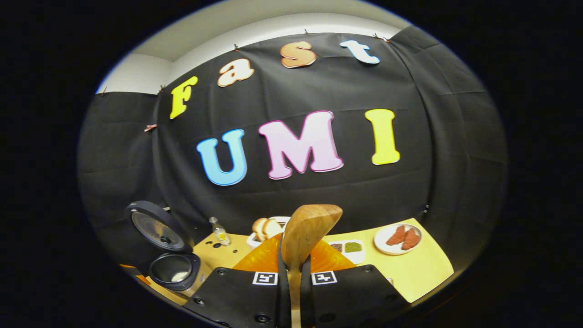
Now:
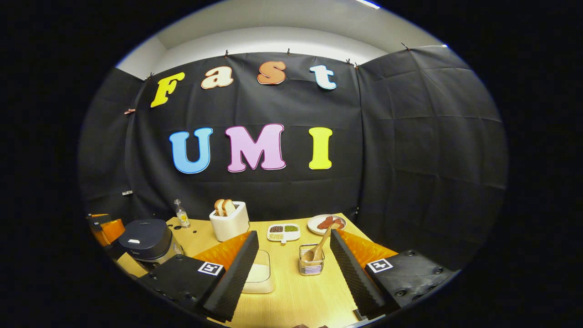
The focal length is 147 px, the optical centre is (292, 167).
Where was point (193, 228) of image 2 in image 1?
[233, 247]
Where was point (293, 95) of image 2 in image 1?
[332, 75]
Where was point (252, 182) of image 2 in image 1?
[302, 190]
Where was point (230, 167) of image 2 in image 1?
[272, 174]
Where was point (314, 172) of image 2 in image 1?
[379, 168]
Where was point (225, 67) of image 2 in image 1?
[240, 59]
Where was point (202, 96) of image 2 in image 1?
[222, 96]
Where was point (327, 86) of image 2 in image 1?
[369, 60]
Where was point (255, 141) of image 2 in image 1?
[298, 137]
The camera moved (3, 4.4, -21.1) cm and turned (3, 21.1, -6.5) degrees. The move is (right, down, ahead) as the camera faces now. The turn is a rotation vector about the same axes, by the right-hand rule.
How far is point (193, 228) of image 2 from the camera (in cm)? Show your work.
Match in image 1: (233, 247)
Lens distortion: too large to triangulate
Depth by eye ≈ 63.9 cm
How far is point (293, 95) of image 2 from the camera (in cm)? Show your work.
Match in image 1: (332, 75)
Lens distortion: too large to triangulate
Depth by eye ≈ 90.2 cm
